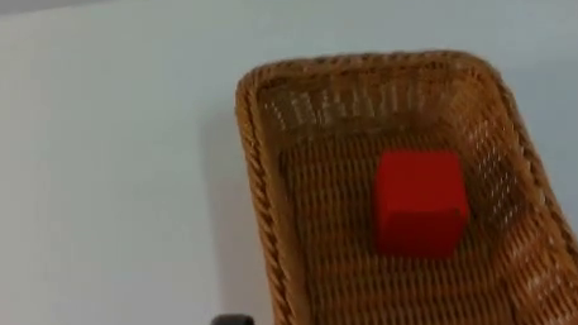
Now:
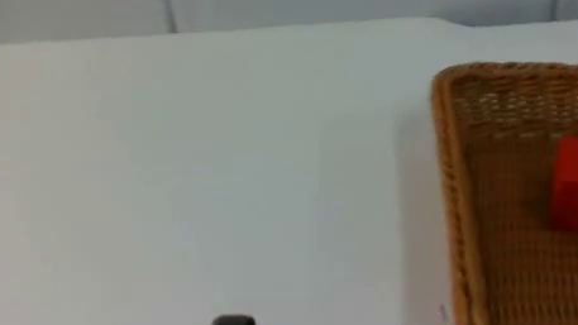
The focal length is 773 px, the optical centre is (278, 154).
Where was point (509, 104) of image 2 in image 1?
[322, 103]
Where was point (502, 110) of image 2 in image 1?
[316, 110]
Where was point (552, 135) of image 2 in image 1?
[369, 132]
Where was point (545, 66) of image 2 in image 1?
[357, 58]
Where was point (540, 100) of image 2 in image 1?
[355, 96]
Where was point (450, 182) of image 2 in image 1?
[268, 228]
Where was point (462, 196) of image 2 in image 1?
[281, 248]
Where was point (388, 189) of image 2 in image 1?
[197, 219]
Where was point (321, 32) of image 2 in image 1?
[100, 12]
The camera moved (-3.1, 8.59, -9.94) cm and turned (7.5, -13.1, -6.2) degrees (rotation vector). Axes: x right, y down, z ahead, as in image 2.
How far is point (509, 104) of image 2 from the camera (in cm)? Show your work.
Same point in image 1: (322, 103)
Lens distortion: small
With the camera's turn undone = (322, 103) rotated by (-7.5, 13.1, 6.2) degrees = (505, 220)
Shift in y = 220 - 104 = 116 px
Pixels from centre = 220 - 154 = 66 px
Depth = (focal length * move down - pixels from centre * move ahead) / shift = (773 * 8.59 - 66 * (-9.94)) / 116 = (6640.07 - (-656.04)) / 116 = 7296.11 / 116 = 62.9 cm
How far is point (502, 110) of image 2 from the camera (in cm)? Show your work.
Same point in image 1: (316, 110)
Lens distortion: small
With the camera's turn undone = (316, 110) rotated by (-7.5, 13.1, 6.2) degrees = (498, 226)
Shift in y = 226 - 110 = 116 px
Pixels from centre = 226 - 154 = 72 px
Depth = (focal length * move down - pixels from centre * move ahead) / shift = (773 * 8.59 - 72 * (-9.94)) / 116 = (6640.07 - (-715.68)) / 116 = 7355.75 / 116 = 63.4 cm
